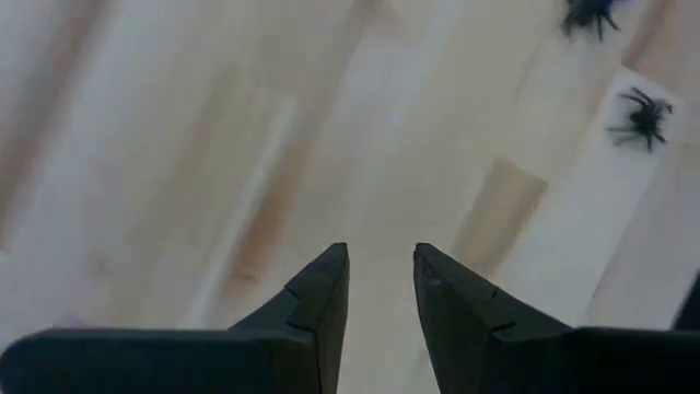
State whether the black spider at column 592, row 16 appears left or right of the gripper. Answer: For the black spider at column 592, row 16, it's right.
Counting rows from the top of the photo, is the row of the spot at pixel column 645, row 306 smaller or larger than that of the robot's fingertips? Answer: The row number is larger for the spot at pixel column 645, row 306.
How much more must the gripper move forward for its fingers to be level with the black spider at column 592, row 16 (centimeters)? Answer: 9.7cm from the fingertips.
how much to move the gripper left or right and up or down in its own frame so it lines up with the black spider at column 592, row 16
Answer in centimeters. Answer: It's 10.7cm right and 8.1cm up.
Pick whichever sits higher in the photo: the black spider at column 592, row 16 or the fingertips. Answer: The black spider at column 592, row 16 is higher in the photo.
